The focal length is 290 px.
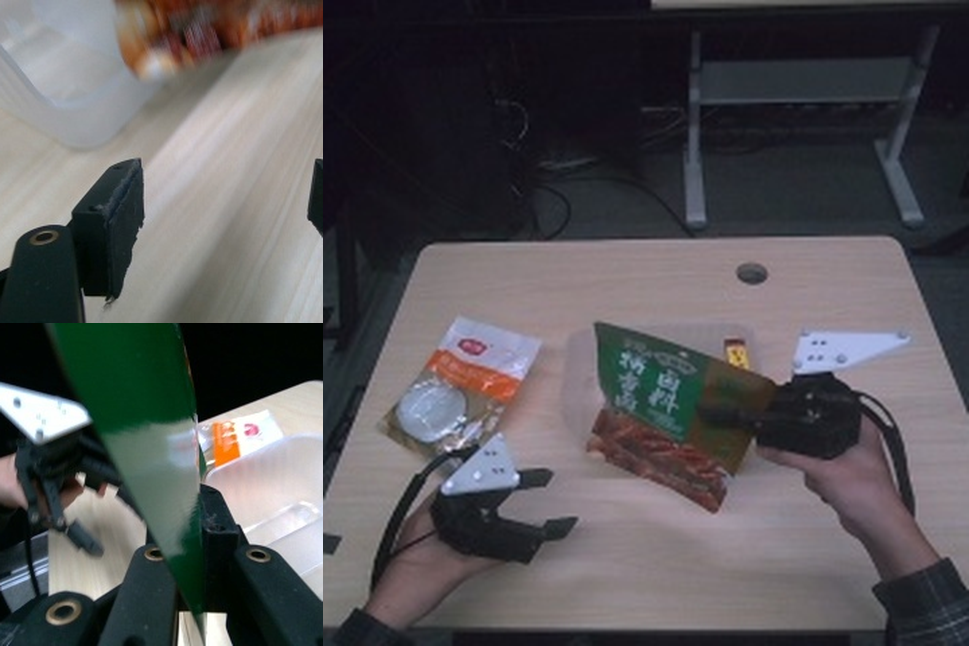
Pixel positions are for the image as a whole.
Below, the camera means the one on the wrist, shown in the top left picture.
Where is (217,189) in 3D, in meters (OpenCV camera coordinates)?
(0.034, 0.017, 0.174)

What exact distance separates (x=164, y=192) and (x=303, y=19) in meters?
0.118

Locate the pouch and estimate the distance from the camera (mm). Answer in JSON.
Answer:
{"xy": [220, 26], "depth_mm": 128}

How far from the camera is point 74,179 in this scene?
0.605 ft

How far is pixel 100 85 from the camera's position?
0.735ft

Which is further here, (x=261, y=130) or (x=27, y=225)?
(x=261, y=130)

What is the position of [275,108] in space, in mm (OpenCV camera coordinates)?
(83, -39, 205)

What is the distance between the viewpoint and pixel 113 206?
7.5 centimetres

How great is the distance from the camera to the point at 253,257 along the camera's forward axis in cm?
15.2

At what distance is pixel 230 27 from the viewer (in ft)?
0.421

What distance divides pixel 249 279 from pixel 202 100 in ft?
0.414

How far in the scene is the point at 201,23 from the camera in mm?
127

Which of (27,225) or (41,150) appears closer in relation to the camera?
(27,225)

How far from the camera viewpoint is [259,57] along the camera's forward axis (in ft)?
0.769

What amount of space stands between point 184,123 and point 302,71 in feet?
0.357

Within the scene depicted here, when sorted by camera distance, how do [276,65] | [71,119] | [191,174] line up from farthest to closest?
[276,65]
[191,174]
[71,119]

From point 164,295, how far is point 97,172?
0.082 m

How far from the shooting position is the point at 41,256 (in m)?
0.062
